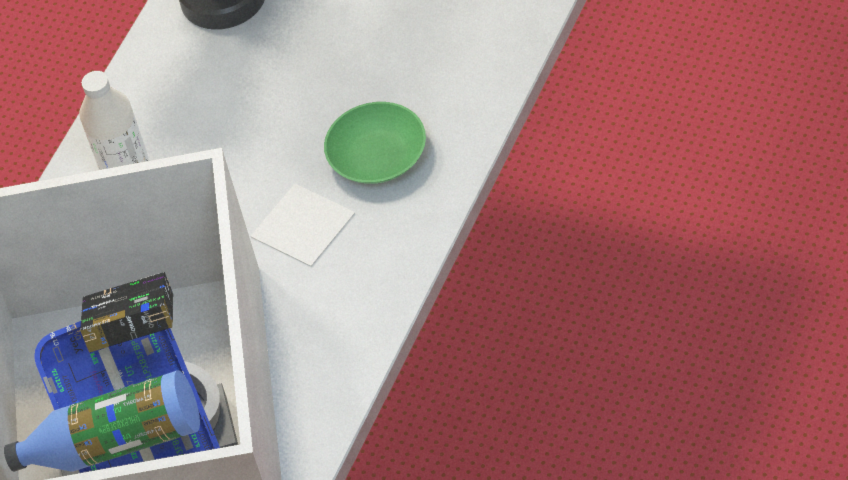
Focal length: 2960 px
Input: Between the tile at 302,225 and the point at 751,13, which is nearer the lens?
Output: The tile at 302,225
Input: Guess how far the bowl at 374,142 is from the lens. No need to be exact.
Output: 11 ft
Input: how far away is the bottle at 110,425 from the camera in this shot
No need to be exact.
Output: 10 ft
